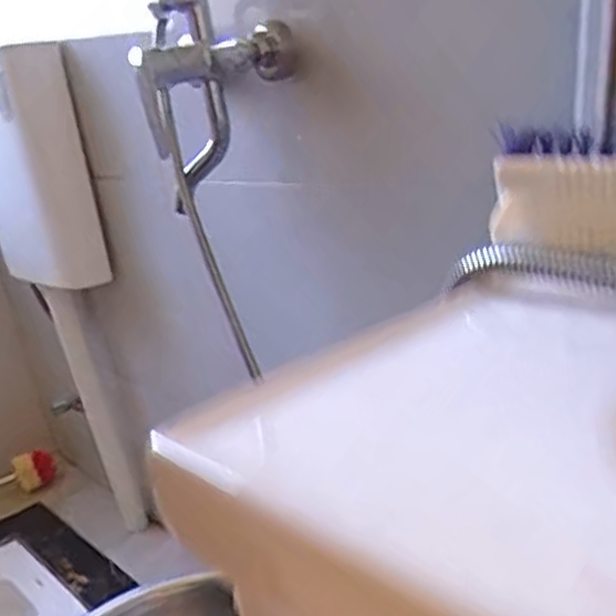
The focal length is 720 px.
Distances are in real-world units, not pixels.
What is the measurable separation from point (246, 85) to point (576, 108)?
19.32 inches

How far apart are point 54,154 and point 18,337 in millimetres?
871

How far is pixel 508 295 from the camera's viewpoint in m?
0.332

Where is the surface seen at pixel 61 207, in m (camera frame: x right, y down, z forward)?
(-0.412, -0.165, 1.247)

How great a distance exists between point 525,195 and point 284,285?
1.761 ft

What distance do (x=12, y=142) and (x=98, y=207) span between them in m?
0.161

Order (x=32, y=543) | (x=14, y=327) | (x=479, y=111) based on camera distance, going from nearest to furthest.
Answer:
(x=479, y=111)
(x=32, y=543)
(x=14, y=327)

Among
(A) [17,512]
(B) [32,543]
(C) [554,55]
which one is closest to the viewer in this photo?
(C) [554,55]

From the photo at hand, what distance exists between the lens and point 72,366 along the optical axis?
1.507m

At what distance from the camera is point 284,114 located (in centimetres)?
86.5

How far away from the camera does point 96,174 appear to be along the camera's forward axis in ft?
4.022

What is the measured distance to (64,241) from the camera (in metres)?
1.255

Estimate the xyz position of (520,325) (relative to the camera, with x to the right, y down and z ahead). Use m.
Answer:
(0.098, 0.008, 0.325)

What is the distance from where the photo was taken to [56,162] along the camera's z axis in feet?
4.009

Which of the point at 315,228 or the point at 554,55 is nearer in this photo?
the point at 554,55

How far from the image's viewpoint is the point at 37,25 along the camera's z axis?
76.80 inches

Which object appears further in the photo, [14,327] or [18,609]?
[14,327]

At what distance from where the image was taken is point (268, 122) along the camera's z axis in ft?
2.905

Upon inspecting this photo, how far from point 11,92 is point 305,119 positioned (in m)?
0.601

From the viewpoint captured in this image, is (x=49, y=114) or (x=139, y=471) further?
(x=139, y=471)

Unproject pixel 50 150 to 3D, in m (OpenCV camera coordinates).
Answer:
(-0.416, -0.251, 1.218)

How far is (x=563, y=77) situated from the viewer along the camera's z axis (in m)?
0.509

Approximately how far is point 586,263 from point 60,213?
1.099 metres
